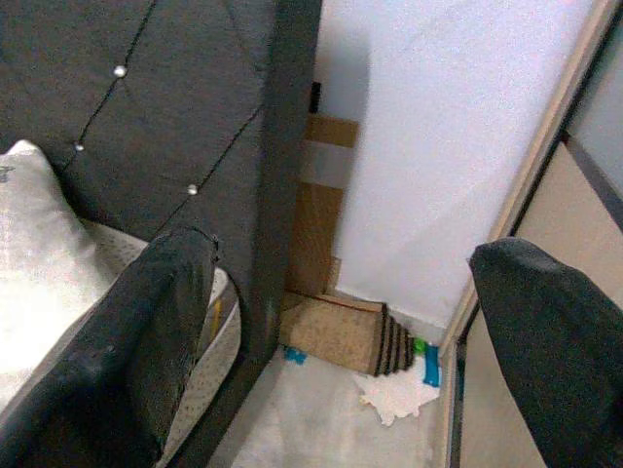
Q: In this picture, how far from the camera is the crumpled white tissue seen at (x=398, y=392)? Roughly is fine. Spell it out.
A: One hundred centimetres
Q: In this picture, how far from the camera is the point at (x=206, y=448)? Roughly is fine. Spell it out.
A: Eighty centimetres
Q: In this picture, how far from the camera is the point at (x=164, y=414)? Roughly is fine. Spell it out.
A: Seven centimetres
